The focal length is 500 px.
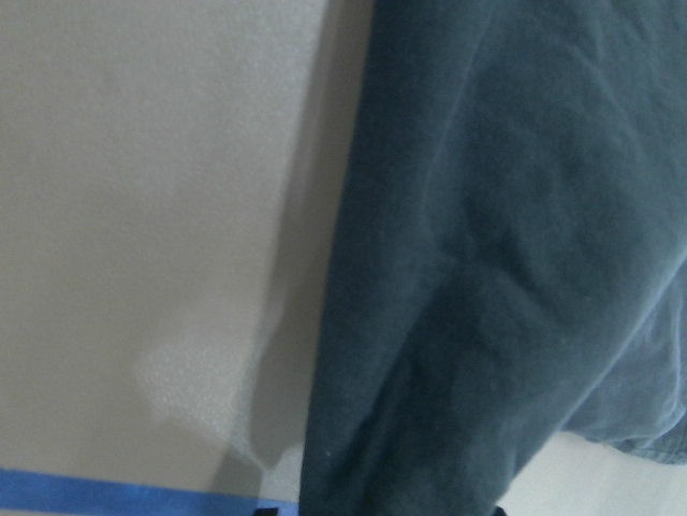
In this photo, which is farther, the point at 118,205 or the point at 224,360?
the point at 224,360

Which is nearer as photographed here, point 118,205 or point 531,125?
point 118,205

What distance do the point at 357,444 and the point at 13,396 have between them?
0.086 m

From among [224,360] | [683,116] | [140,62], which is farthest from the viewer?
[683,116]

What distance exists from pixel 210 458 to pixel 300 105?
10.0cm

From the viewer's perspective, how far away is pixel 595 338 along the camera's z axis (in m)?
0.145

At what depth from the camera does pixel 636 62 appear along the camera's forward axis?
0.555 feet

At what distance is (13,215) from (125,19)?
0.046m

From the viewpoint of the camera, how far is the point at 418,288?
14.5cm

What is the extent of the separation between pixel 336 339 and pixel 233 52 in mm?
77

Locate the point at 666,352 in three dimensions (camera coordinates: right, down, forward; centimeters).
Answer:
(16.4, 4.6, 25.4)

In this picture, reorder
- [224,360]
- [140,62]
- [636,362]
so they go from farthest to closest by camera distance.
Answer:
1. [636,362]
2. [224,360]
3. [140,62]

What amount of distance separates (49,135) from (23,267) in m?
0.028

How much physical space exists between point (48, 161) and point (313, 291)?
0.073 meters

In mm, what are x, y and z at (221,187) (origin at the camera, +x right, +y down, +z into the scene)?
(-30, -18, 122)

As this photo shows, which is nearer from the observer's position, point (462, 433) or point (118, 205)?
point (118, 205)

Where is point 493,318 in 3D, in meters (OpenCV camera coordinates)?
(0.042, 0.016, 0.142)

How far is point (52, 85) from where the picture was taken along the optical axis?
99 mm

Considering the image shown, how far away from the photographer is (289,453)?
0.156 meters

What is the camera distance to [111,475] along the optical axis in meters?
0.128

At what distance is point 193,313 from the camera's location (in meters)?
0.128

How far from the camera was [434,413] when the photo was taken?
0.140m

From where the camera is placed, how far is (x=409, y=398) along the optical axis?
14.4 cm
